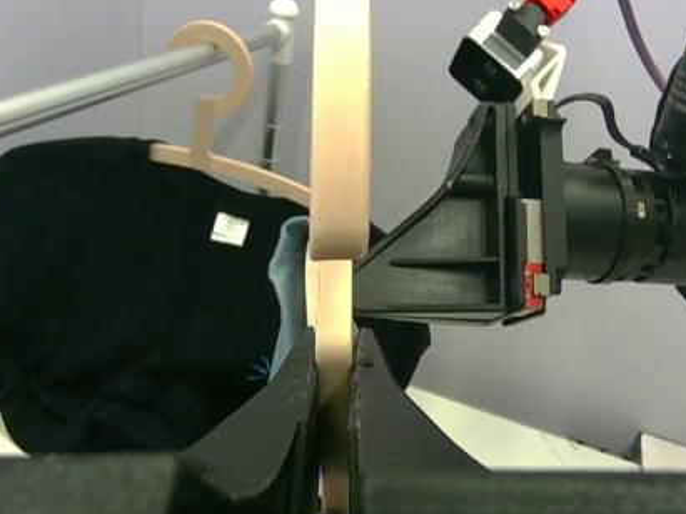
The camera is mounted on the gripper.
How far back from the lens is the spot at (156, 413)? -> About 643mm.
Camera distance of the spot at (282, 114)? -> About 742mm.
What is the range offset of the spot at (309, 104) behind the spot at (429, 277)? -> About 498mm.
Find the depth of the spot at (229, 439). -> About 87mm.
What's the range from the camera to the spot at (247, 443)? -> About 86mm.
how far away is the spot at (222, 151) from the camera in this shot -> About 822mm.
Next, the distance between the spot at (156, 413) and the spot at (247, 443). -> About 596mm.
